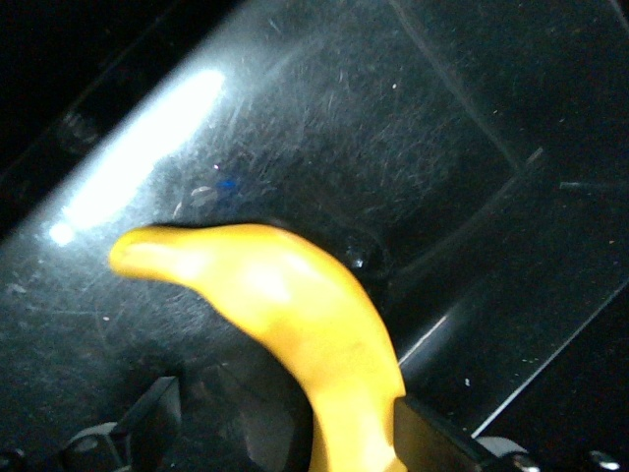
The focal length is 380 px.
**Question:** What translation, sideways and vertical only, points the jaws at the yellow banana @ (296, 315) (cm)?
**Answer:** 0.3 centimeters right, 4.1 centimeters up

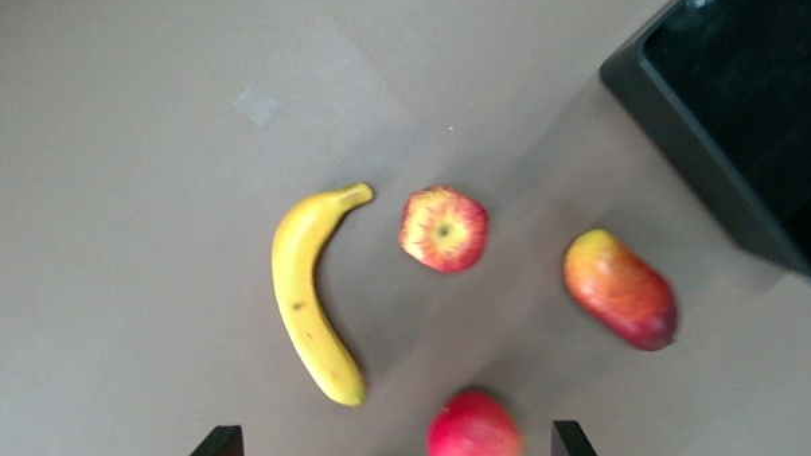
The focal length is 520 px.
**Question:** What translation, sideways and vertical only, points the jaws at the apple @ (443, 230) (cm)?
**Answer:** 1.6 centimeters right, 4.7 centimeters up

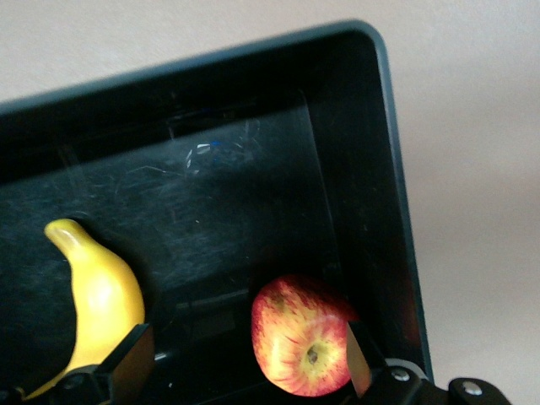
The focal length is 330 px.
**Question:** What translation, sideways and vertical only, points the jaws at the red-and-yellow apple @ (303, 344) (cm)?
**Answer:** 2.8 centimeters right, 2.0 centimeters down

